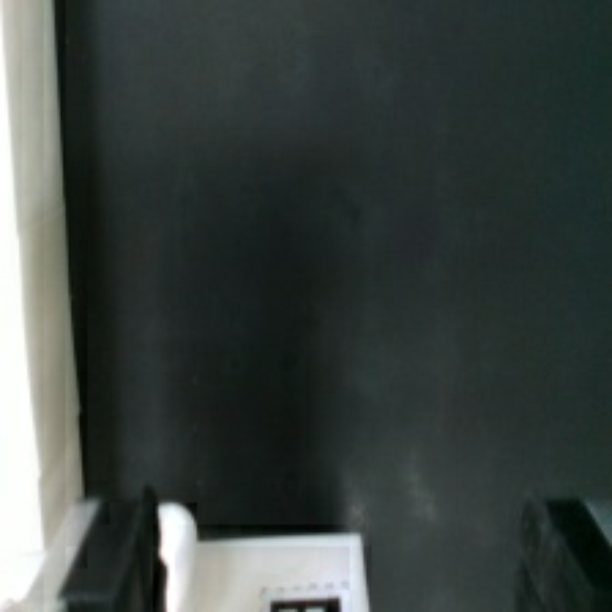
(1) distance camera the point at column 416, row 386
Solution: Around 18.5 centimeters
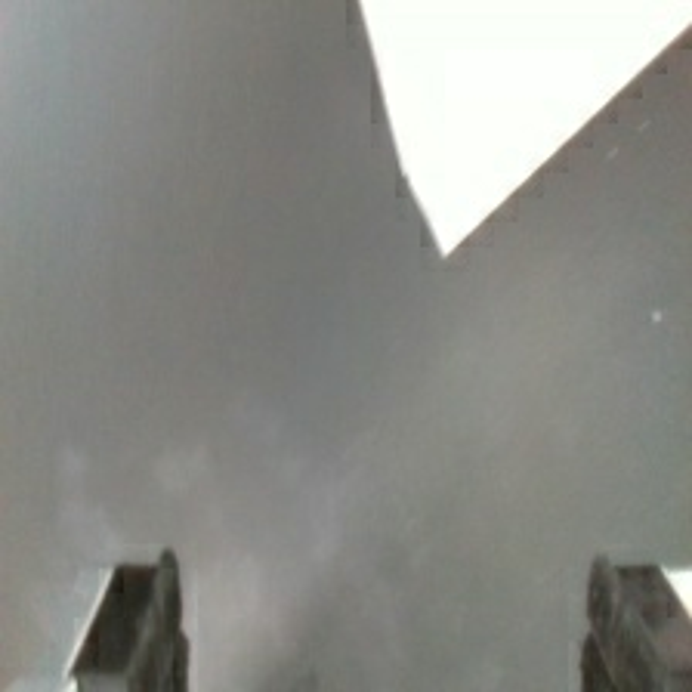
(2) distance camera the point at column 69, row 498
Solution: Around 15.2 centimeters
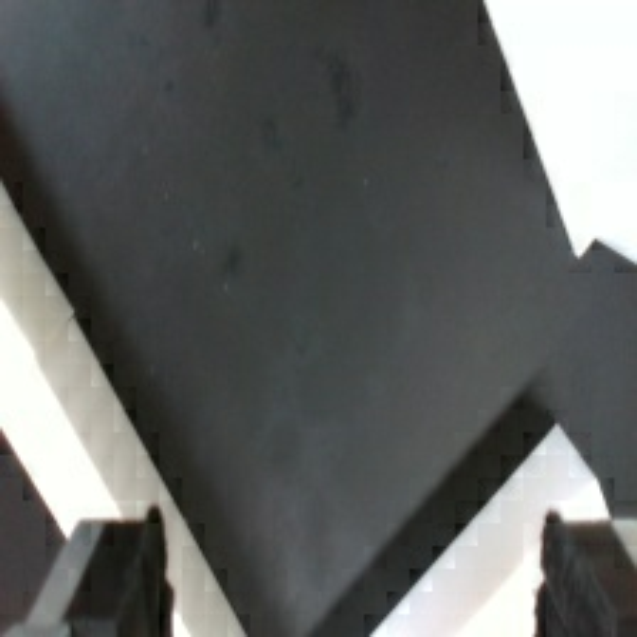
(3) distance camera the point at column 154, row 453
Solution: Around 20.0 centimeters
